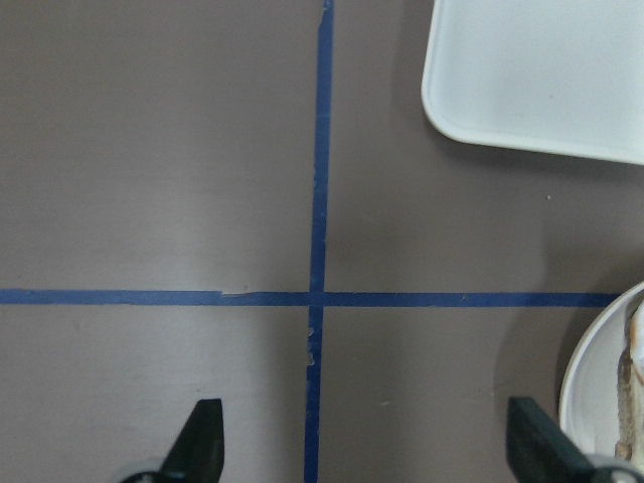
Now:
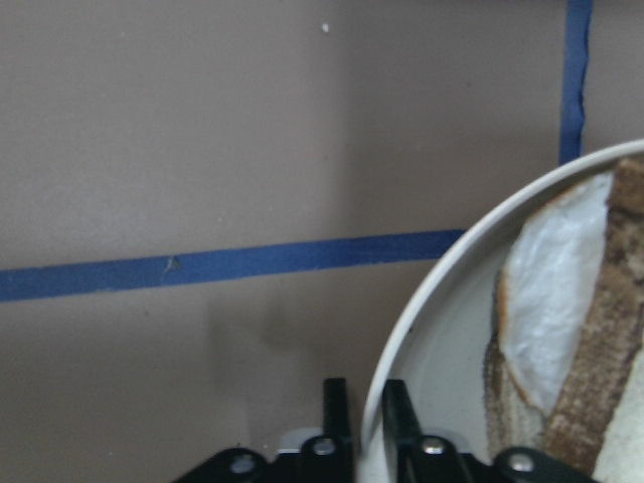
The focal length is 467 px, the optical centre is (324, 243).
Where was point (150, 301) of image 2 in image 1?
[455, 314]
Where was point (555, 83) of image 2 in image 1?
out of view
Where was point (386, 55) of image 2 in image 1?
[579, 208]
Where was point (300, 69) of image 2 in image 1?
[538, 213]
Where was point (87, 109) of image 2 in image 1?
[444, 226]
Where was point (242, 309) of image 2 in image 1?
[496, 323]
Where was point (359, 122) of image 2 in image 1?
[563, 238]
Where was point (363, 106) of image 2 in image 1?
[566, 230]
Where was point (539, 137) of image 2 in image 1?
out of view
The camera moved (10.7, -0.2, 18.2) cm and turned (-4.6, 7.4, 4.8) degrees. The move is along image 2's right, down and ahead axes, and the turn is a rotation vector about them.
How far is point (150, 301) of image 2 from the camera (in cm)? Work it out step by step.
In image 1: (455, 314)
Lens distortion: small
Corrected for the turn = (455, 314) rotated by (4.6, -7.4, -4.8) degrees = (395, 266)
Parallax in x = 395 - 150 = 245 px
Pixels from centre = 395 - 324 = 71 px
Depth = (focal length * move right - pixels from centre * move ahead) / parallax = (467 * 10.7 - 71 * 18.2) / 245 = (4996.9 - 1292.2) / 245 = 3704.7 / 245 = 15.1 cm
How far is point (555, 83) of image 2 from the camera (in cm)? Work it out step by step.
In image 1: out of view, so can't triangulate
Depth: about 16.2 cm
